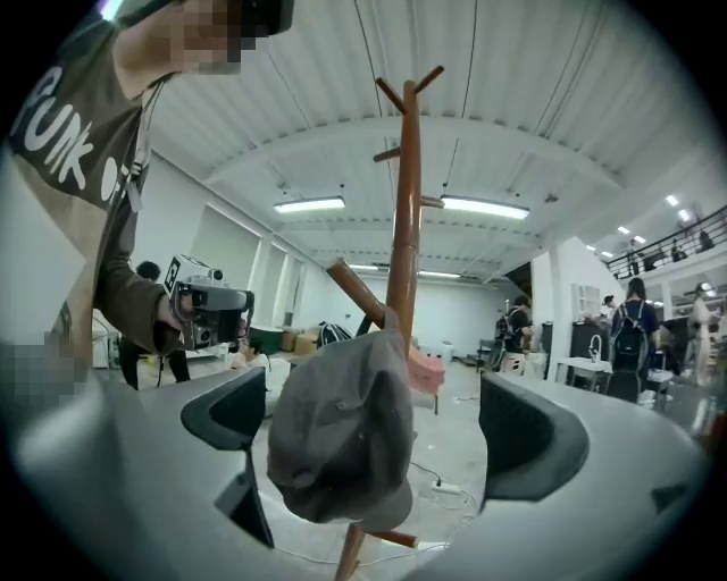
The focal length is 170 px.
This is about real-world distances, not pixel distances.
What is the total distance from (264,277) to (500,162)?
467.2cm

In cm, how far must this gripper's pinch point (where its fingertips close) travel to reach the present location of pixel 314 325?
545.6

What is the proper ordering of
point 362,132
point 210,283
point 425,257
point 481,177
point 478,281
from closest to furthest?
1. point 210,283
2. point 362,132
3. point 481,177
4. point 425,257
5. point 478,281

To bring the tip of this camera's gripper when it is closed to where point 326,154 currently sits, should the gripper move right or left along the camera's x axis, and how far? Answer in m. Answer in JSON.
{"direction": "left", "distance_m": 0.444}

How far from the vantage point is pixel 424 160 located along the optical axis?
64.32 inches

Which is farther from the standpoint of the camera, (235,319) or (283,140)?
(283,140)

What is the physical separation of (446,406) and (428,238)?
3053 millimetres

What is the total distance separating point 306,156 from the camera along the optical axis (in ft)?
5.78

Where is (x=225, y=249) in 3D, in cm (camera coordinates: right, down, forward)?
(-269.2, -78.5, 276.6)

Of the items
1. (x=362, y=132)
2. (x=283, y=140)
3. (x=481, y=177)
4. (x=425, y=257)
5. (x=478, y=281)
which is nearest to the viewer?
(x=362, y=132)

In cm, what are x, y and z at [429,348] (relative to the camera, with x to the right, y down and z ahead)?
(205.4, 186.2, 500.3)

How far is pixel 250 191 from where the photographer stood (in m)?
2.44

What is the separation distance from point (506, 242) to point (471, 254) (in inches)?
45.27

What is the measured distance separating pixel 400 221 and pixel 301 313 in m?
5.16

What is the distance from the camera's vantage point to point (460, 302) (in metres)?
4.94

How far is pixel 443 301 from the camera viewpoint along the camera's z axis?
505.4 cm

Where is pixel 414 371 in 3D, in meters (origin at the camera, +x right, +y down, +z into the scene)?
(0.647, 1.067, 2.052)

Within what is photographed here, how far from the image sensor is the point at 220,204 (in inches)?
94.05

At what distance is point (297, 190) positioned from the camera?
7.978ft

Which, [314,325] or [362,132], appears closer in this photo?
[362,132]

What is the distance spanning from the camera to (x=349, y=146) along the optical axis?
160.3cm

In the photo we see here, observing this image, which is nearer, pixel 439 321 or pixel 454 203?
pixel 454 203

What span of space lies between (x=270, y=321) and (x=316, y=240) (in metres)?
2.55

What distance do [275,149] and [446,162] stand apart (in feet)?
6.35

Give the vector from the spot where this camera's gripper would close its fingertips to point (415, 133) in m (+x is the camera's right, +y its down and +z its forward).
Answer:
(0.094, -0.320, 0.121)

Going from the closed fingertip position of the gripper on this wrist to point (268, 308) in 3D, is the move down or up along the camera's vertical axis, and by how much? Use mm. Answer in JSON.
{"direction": "down", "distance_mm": 448}

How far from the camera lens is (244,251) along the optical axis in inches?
128.20
